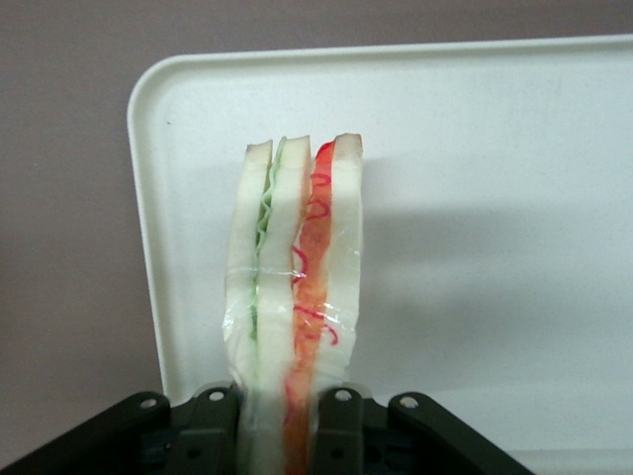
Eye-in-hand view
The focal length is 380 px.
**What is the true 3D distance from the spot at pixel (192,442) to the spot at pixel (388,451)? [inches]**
1.9

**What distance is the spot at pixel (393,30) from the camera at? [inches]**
8.1

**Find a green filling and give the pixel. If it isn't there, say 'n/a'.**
(263,220)

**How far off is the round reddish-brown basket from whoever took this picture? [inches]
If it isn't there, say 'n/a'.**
n/a

